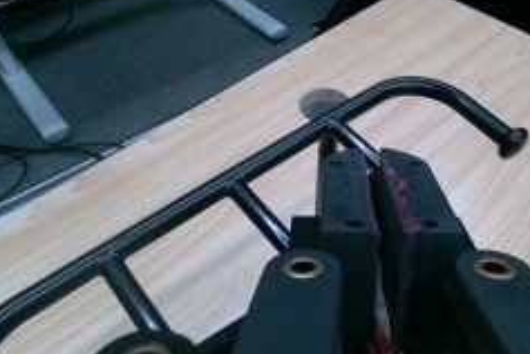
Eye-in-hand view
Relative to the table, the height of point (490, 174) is 0.000 m.
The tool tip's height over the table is 0.224 m.
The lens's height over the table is 0.315 m.
